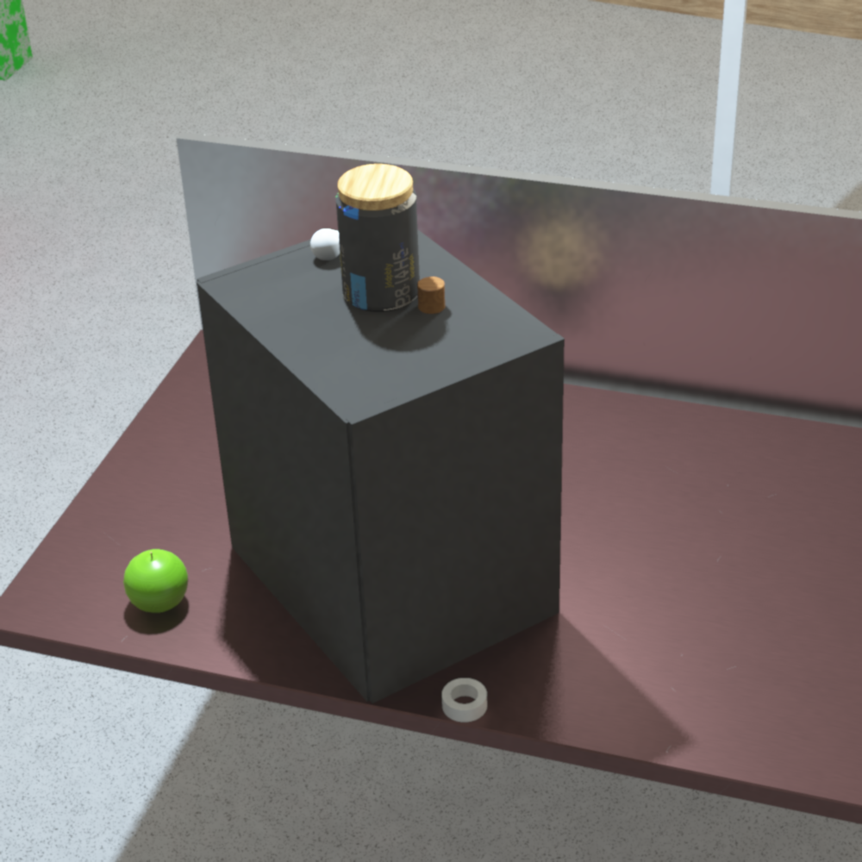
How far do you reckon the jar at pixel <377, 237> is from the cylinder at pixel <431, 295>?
About 9 centimeters
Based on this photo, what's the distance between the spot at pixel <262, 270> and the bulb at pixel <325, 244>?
About 8 centimeters
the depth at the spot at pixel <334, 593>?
About 196 centimeters
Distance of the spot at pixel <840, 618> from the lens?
About 208 centimeters
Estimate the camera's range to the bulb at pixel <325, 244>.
About 199 centimeters
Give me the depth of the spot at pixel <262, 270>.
About 200 centimeters
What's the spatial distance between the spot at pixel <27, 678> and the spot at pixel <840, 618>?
About 162 centimeters
